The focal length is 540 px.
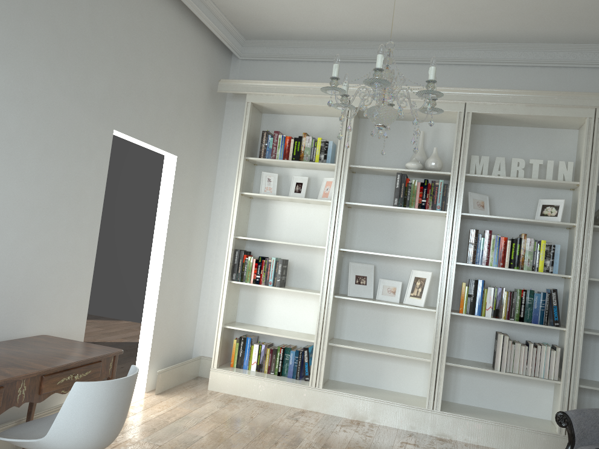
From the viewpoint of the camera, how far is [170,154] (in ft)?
14.7

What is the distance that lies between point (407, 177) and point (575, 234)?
4.57 feet

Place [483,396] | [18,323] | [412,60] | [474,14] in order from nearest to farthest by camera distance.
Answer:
[18,323]
[474,14]
[483,396]
[412,60]

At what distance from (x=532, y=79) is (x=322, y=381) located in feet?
10.4

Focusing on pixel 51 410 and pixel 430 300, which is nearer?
pixel 51 410

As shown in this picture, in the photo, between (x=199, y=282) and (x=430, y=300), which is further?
(x=199, y=282)

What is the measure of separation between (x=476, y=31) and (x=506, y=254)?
74.3 inches

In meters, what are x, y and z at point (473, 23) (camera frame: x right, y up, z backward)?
(1.42, 1.64, -4.36)

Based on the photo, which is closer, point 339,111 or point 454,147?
point 454,147

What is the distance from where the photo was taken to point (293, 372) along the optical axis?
4757mm

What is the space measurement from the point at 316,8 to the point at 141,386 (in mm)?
3464

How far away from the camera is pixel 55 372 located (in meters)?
2.49

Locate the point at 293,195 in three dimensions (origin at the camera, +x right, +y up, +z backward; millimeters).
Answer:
(-53, 267, -4989)

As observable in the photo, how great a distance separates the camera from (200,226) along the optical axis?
5124 mm

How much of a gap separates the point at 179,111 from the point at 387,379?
2.95m

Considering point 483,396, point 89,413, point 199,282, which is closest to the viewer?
point 89,413

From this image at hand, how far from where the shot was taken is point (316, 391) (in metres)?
4.53

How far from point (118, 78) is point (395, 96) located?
2.08 metres

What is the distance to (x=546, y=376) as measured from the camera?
413 centimetres

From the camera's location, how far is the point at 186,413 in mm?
4068

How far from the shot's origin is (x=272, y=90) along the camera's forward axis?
190 inches

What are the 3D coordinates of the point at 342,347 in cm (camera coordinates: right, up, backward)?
(39, -113, -488)

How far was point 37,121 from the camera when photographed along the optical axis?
9.96 ft
